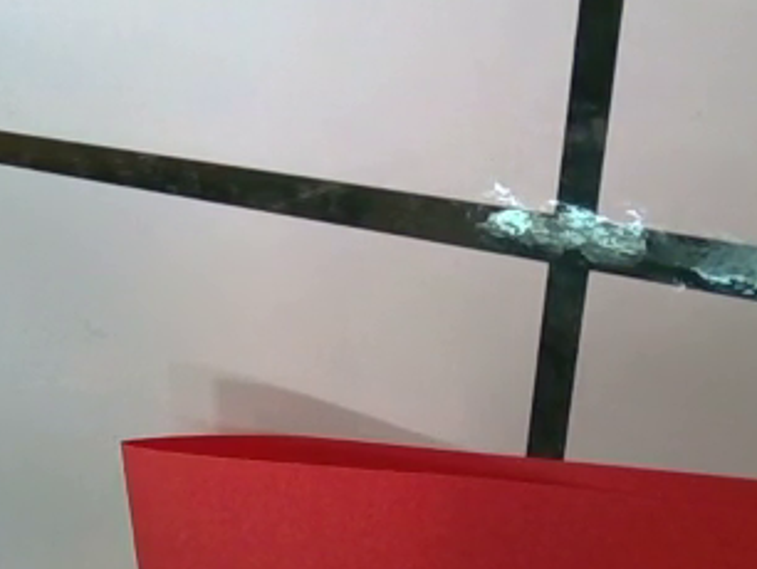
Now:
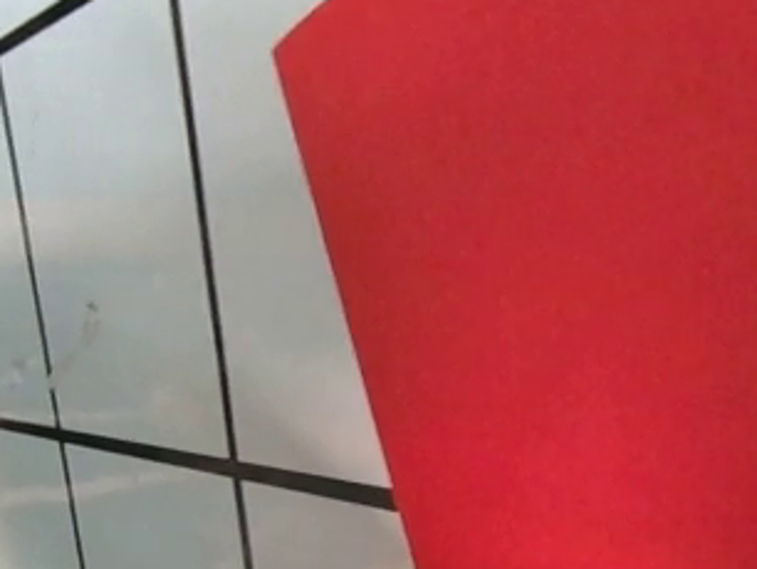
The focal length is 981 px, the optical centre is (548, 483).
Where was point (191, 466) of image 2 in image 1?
out of view
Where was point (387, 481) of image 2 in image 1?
out of view
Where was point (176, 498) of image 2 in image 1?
out of view
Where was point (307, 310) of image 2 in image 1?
out of view
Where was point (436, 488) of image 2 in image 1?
out of view
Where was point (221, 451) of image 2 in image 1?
out of view
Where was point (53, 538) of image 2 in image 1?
out of view
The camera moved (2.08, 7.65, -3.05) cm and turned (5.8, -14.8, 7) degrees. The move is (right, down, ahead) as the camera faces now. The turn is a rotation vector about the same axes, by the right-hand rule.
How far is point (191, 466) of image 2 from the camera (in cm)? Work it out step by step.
Match in image 1: out of view, so can't triangulate
Estimated depth: about 21.6 cm
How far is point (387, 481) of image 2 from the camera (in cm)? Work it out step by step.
Match in image 1: out of view, so can't triangulate
Estimated depth: about 16.4 cm
